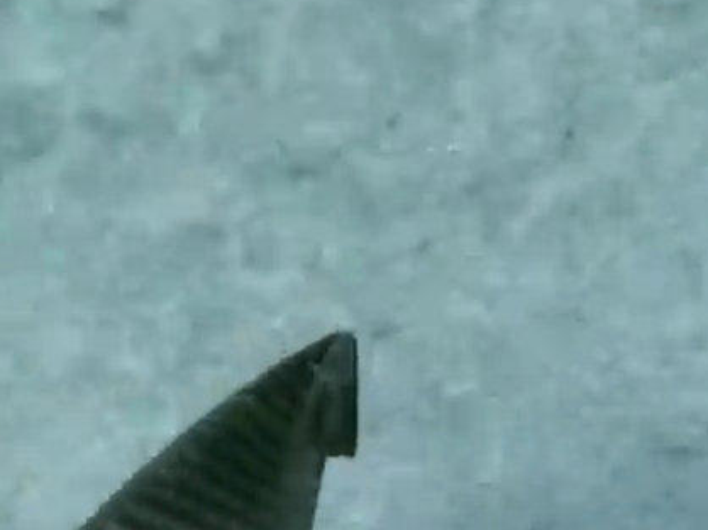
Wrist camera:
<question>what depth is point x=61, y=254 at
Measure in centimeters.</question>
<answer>16.7 cm.</answer>
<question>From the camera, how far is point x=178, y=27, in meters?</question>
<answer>0.143 m.</answer>
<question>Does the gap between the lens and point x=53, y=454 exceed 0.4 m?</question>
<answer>No.</answer>
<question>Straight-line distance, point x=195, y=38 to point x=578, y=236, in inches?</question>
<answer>3.3 in.</answer>
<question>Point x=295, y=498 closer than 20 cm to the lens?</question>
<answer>Yes.</answer>
